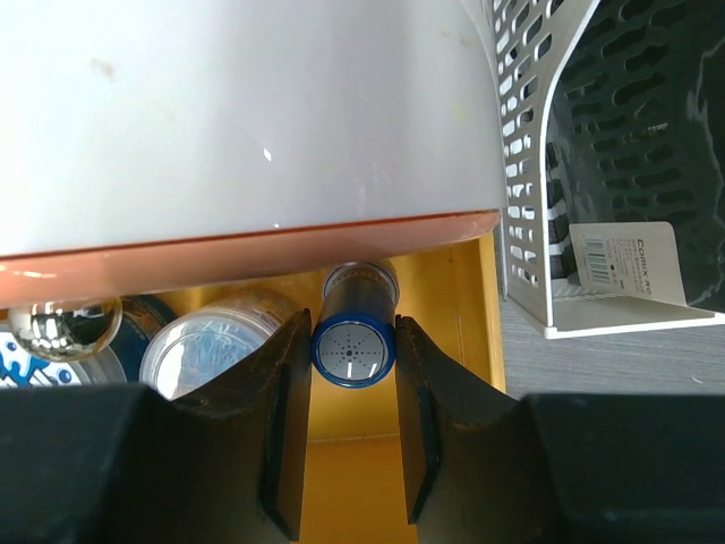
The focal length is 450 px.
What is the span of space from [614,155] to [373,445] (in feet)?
0.645

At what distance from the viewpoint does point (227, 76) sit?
0.060 meters

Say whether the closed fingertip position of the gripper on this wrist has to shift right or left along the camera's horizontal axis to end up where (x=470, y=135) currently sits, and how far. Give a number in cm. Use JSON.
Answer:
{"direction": "right", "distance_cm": 2.5}

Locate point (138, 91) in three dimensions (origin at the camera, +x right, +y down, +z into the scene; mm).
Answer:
(-29, -23, 57)

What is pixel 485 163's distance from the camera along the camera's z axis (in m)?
0.097

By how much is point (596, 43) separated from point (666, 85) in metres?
0.055

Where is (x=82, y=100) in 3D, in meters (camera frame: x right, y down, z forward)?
(-0.036, -0.022, 0.055)

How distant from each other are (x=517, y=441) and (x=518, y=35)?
0.237 metres

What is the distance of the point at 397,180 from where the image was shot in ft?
0.246

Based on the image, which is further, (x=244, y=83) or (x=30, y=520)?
(x=244, y=83)

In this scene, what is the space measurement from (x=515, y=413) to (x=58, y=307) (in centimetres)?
10.0

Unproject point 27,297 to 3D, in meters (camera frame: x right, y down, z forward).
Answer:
(-0.049, 0.004, 0.064)

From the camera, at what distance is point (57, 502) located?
0.096 feet

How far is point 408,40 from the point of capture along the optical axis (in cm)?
7.7

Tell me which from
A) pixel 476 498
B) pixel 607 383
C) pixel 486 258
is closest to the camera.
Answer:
pixel 476 498

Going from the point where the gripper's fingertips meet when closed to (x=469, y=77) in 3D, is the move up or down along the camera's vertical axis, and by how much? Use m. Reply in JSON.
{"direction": "up", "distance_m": 0.058}

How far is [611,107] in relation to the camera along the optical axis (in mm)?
238

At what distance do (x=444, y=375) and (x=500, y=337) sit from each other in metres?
0.050

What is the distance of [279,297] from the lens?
0.677 feet

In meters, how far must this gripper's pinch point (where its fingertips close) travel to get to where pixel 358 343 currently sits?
0.015

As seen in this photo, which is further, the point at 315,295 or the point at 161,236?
the point at 315,295

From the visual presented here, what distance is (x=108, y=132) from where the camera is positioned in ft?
0.185

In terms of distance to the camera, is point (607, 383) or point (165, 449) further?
point (607, 383)

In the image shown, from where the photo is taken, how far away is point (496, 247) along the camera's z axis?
0.300 meters

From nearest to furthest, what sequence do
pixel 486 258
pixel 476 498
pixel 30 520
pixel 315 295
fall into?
pixel 30 520 → pixel 476 498 → pixel 486 258 → pixel 315 295

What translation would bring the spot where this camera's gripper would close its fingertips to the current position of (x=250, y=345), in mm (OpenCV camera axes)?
(-41, 11, 22)
